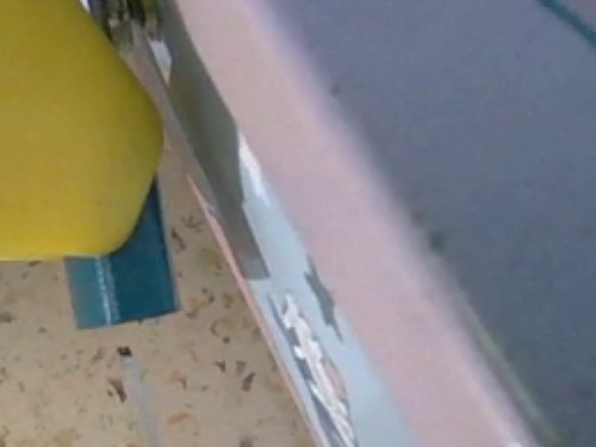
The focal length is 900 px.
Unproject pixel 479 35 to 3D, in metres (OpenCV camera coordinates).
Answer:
(0.010, -0.010, 0.051)

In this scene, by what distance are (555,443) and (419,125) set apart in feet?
0.057

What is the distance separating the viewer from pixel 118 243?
86 mm

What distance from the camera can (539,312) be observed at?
0.042 metres

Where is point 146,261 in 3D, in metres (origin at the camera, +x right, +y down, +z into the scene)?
(-0.015, 0.004, 0.090)

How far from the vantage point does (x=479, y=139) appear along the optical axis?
0.155 ft

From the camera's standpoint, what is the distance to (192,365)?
0.133 metres

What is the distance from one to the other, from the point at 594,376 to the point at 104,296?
0.190 ft

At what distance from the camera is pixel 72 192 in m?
0.079

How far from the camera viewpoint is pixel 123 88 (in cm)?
8.2

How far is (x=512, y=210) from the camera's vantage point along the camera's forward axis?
0.045 meters

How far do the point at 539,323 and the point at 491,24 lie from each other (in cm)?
1.8

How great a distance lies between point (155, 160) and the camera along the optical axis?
0.087m

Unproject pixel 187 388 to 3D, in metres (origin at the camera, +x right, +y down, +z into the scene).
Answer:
(-0.016, 0.024, 0.131)

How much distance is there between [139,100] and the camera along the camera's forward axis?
0.084 m

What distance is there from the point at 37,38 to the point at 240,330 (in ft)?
0.234
